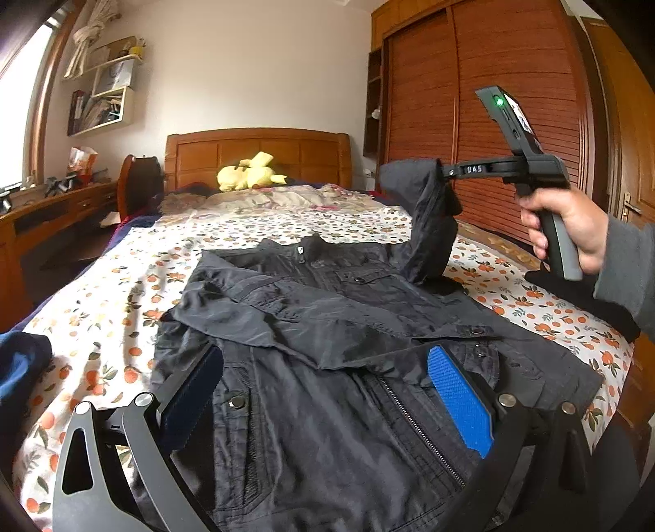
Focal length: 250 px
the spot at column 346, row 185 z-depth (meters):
2.01
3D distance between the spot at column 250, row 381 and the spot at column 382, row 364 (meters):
0.14
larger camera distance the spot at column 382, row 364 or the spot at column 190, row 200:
spot at column 190, row 200
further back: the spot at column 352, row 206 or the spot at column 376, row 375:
spot at column 352, row 206
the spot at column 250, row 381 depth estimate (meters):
0.25
